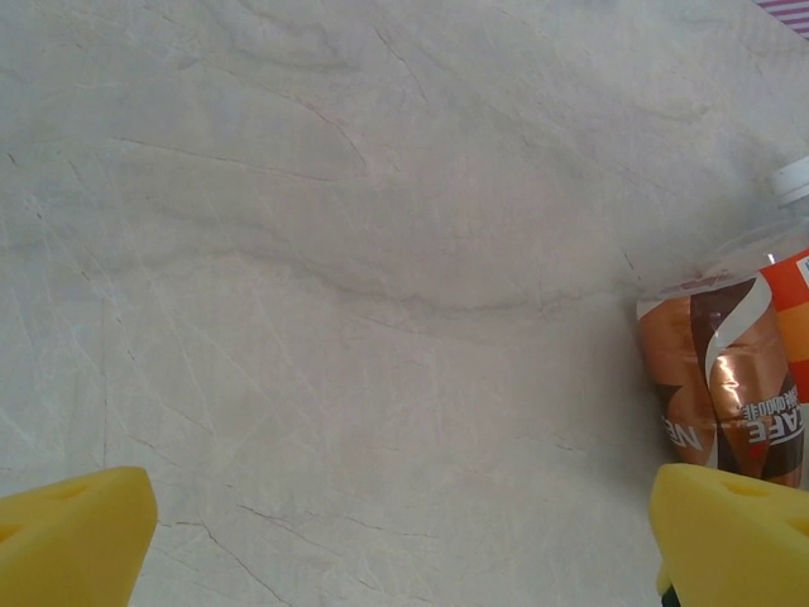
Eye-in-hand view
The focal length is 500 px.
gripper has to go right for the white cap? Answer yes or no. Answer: yes
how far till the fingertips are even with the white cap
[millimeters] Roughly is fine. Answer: 225 millimeters along the approach axis.
